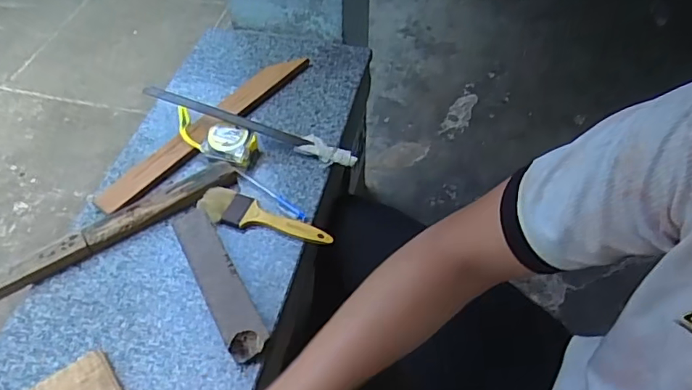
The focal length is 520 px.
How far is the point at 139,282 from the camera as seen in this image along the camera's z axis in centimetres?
61.8

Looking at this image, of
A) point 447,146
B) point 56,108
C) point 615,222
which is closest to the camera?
point 615,222

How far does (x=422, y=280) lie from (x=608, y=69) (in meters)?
1.65

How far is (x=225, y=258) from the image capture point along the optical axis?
591 millimetres

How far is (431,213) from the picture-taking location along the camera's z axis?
1453 millimetres

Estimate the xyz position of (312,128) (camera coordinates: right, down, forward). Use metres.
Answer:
(-0.050, -0.098, 0.767)

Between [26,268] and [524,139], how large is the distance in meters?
1.37

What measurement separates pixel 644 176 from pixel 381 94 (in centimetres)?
146.4

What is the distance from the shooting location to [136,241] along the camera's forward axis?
65.3 centimetres

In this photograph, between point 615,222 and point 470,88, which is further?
point 470,88

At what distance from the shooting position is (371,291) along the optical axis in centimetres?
46.7

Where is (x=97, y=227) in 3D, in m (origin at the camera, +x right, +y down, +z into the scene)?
(-0.308, 0.041, 0.648)

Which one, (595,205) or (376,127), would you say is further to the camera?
(376,127)

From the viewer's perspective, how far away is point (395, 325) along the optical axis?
465 millimetres

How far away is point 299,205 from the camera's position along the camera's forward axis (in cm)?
67.5

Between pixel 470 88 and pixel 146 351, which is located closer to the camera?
pixel 146 351

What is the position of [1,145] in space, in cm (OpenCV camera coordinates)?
(-128.9, -18.5, 195.3)

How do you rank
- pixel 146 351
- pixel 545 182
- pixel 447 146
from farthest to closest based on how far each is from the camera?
pixel 447 146, pixel 146 351, pixel 545 182

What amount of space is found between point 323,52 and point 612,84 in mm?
1279

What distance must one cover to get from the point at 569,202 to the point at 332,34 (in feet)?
2.03

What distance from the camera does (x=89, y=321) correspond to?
588 millimetres

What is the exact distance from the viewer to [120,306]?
0.60m

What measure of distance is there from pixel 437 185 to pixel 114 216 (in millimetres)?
988
